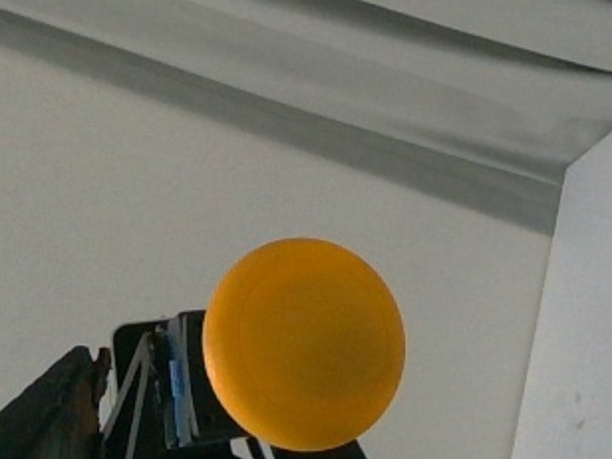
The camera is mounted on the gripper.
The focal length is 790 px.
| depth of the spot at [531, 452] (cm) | 83.7 |
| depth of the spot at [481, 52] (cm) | 75.0 |
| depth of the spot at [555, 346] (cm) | 84.9 |
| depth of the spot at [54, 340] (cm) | 86.5 |
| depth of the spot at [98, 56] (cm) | 94.2 |
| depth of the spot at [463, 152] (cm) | 96.7 |
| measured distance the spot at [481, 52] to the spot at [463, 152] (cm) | 23.2 |
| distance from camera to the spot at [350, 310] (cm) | 14.3 |
